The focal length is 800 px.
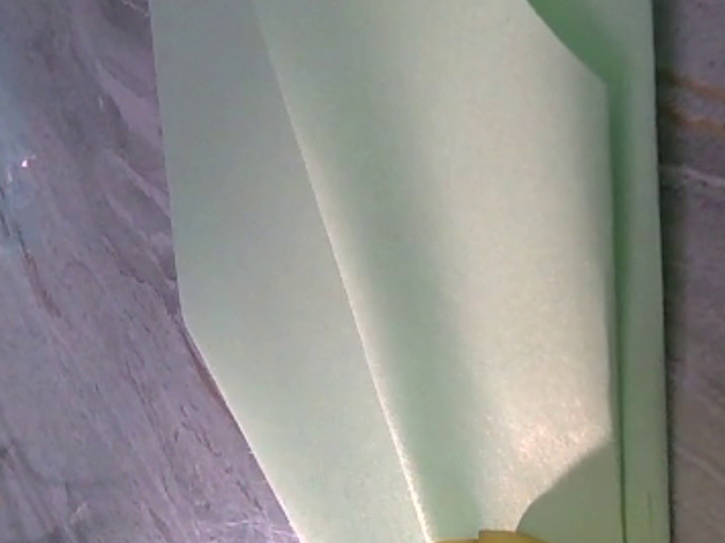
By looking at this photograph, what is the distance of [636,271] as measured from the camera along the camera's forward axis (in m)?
0.068

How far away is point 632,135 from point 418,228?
1.13 inches

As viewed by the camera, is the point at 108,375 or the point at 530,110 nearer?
the point at 530,110

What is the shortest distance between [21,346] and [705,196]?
23.7 centimetres

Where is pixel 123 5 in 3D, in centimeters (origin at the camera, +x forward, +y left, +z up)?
(14.7, 4.2, 4.7)

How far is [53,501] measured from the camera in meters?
0.269

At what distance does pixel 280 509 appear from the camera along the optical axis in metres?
0.138

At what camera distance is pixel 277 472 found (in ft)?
0.437

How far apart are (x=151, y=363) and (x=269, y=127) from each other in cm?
7.9

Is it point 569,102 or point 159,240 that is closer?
point 569,102

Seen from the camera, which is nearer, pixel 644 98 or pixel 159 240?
pixel 644 98

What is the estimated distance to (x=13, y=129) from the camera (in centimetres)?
21.7

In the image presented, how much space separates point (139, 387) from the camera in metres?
0.181

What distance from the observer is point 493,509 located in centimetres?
8.9

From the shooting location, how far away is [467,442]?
0.090 metres

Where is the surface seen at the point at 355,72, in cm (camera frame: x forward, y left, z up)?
(9.1, 0.1, 2.2)

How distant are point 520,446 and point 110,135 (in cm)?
11.4

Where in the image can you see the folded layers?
(412,194)
